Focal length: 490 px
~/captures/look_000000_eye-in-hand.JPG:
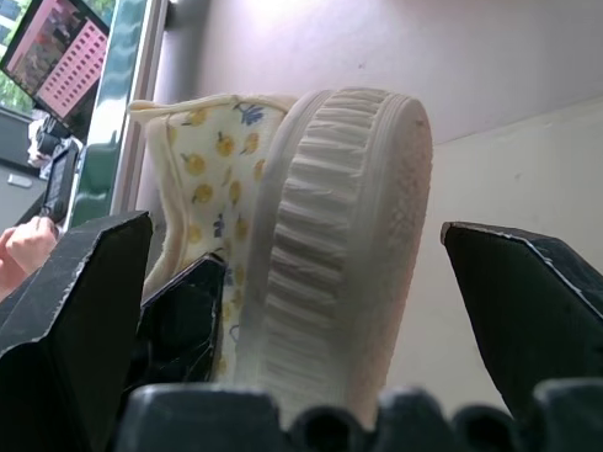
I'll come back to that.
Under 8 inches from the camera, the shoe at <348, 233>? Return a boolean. True
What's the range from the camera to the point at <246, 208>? About 4.9 inches.
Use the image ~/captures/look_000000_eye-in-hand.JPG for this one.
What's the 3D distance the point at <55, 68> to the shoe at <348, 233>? About 35.2 inches.
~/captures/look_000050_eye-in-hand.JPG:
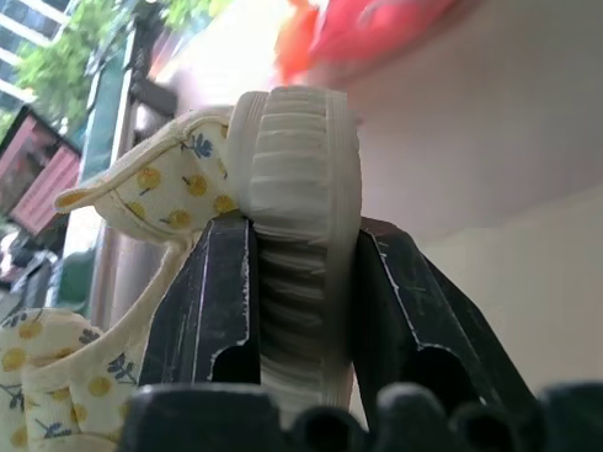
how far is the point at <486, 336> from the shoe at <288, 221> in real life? About 1.3 inches.
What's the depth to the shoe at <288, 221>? About 3.2 inches.
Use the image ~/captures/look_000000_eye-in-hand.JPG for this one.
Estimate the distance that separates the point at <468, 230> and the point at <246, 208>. About 2.1 inches.
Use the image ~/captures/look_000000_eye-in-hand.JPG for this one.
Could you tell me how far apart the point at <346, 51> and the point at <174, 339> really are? About 9.1 inches.
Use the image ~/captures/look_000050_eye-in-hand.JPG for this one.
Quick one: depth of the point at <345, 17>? About 10.9 inches.
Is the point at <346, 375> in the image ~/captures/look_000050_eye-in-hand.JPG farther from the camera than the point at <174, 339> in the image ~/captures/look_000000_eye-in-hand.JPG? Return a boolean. False
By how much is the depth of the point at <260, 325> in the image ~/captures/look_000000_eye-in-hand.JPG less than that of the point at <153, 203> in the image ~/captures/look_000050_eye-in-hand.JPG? 1.1 inches.
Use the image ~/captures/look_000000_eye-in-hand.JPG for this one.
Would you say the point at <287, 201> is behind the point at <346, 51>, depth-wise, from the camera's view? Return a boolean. False
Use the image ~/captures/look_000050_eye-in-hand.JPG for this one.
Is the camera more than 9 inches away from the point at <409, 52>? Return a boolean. True
